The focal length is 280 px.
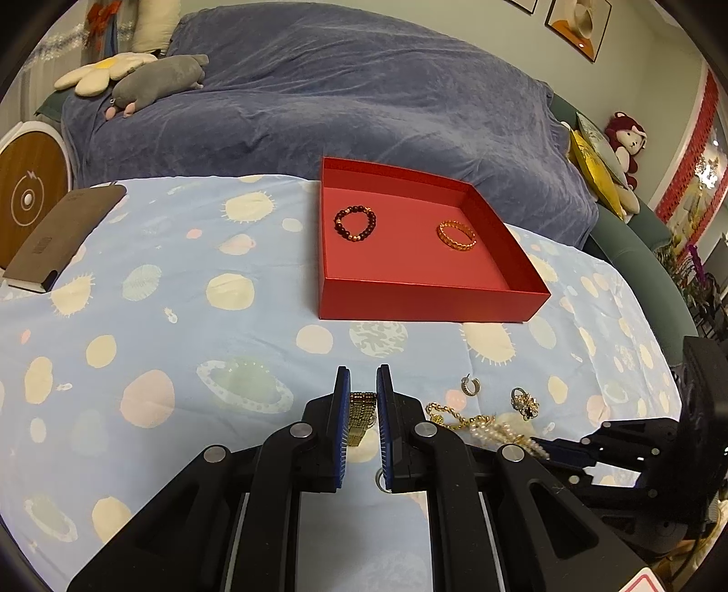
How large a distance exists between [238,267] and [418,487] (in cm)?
24.5

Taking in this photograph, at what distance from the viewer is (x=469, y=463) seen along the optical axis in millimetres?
63

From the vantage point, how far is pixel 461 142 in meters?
0.80

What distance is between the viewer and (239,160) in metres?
0.68

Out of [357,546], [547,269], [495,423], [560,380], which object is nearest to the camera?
[357,546]

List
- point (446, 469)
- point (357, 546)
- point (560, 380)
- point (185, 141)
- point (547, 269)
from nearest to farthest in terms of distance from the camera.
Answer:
point (446, 469), point (357, 546), point (560, 380), point (547, 269), point (185, 141)

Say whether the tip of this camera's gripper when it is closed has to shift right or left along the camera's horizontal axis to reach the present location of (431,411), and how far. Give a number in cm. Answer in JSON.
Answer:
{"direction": "right", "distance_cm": 5.1}

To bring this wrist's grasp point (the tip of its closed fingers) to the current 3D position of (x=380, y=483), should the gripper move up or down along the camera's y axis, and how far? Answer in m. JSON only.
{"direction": "down", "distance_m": 0.083}

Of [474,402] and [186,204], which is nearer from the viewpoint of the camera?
[474,402]

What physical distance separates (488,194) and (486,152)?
16.6 centimetres

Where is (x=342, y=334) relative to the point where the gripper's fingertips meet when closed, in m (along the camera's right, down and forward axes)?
(-0.019, -0.011, 0.102)

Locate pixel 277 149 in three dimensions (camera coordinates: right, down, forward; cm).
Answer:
(-25.0, -44.6, 68.5)

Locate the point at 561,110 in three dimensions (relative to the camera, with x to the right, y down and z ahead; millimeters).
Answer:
(1195, -1192, 1087)

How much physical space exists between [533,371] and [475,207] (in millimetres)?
263

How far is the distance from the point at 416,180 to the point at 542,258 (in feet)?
0.85

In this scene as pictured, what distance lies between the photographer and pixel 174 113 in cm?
56.4

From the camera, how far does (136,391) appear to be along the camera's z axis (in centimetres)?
15.0

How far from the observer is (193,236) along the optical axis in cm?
26.1

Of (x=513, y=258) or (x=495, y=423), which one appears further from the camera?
(x=513, y=258)

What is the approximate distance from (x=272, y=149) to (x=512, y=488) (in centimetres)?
85.3

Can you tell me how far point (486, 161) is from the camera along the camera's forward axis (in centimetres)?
79.3

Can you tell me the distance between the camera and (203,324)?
203 millimetres

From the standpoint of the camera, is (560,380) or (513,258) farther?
(513,258)

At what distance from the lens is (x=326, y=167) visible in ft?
1.17

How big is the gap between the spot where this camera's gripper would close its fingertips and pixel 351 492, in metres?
0.09

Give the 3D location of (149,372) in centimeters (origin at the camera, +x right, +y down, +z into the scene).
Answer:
(-16.4, 5.0, 16.3)

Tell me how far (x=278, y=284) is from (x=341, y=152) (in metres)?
0.63
